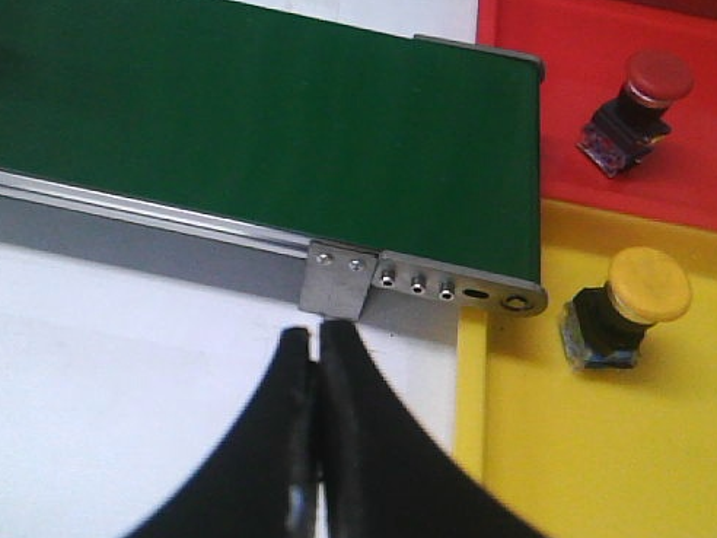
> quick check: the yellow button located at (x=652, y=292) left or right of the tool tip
right
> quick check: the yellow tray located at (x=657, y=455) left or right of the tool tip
right
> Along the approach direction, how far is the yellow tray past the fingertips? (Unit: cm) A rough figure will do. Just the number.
19
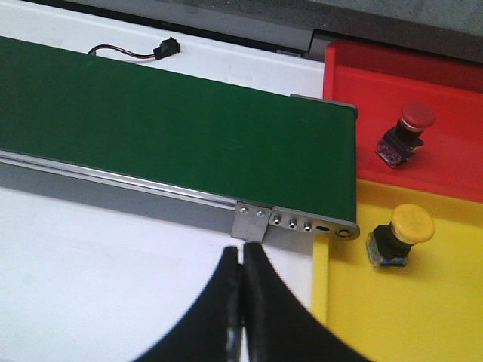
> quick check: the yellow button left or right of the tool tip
right
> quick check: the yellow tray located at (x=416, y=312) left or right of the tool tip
right
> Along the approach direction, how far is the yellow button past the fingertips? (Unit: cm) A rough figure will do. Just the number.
19
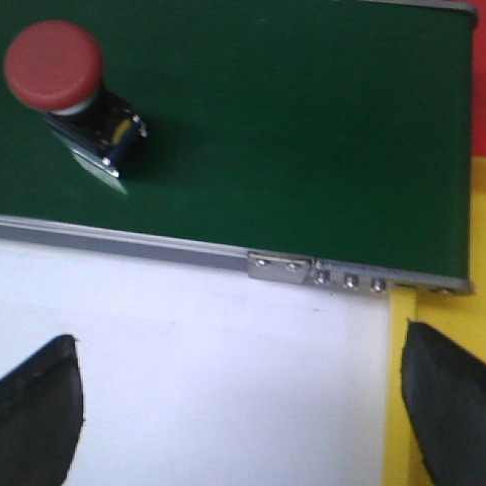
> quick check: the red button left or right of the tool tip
left
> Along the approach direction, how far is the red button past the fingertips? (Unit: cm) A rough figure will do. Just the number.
11
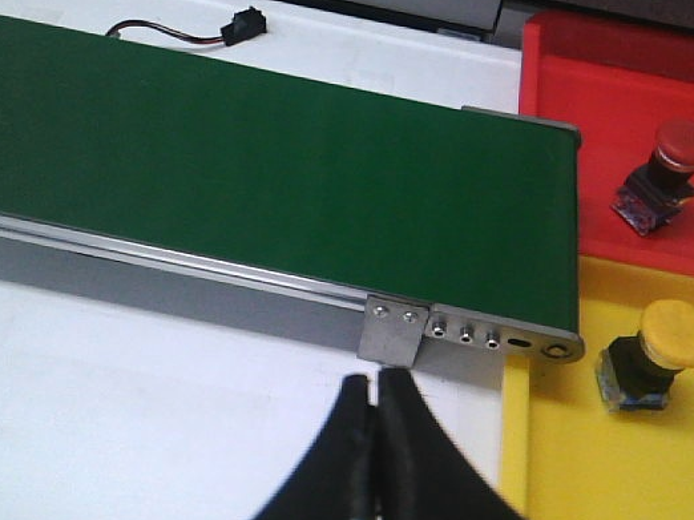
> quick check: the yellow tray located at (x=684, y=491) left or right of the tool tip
right
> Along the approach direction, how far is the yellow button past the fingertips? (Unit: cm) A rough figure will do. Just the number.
20
